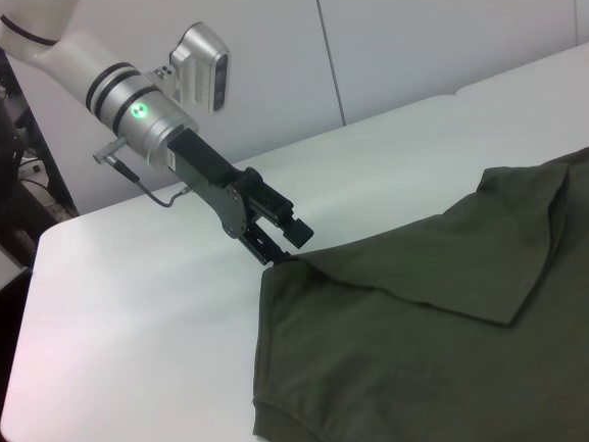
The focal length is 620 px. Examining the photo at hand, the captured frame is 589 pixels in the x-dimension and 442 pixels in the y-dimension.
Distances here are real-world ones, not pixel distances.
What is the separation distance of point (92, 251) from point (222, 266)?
0.197 metres

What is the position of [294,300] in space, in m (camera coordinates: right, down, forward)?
(0.000, 0.068, 0.530)

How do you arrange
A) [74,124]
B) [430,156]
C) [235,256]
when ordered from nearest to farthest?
1. [235,256]
2. [430,156]
3. [74,124]

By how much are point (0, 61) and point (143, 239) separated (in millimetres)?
945

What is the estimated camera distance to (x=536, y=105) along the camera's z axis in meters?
0.784

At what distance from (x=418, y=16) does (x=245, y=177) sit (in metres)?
0.501

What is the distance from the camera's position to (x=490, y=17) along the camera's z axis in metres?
0.909

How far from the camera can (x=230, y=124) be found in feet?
2.881

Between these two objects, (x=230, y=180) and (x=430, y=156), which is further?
(x=430, y=156)

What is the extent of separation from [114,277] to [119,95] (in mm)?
225

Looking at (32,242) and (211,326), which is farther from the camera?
(32,242)

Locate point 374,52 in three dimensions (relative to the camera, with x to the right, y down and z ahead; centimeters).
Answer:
(11.4, -24.1, 88.2)

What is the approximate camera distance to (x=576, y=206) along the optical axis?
21.48 inches

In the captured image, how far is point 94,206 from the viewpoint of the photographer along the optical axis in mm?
887

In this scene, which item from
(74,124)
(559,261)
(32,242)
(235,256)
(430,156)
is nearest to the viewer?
(559,261)

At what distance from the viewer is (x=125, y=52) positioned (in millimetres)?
804

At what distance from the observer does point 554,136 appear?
0.691 m

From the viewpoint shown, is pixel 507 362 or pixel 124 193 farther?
pixel 124 193

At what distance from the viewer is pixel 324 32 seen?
2.789 ft

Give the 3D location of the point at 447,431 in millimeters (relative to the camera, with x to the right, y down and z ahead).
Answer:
(91, 124, 367)

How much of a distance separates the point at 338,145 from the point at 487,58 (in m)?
0.292

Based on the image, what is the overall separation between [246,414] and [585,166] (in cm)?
40.9

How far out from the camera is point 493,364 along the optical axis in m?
0.405
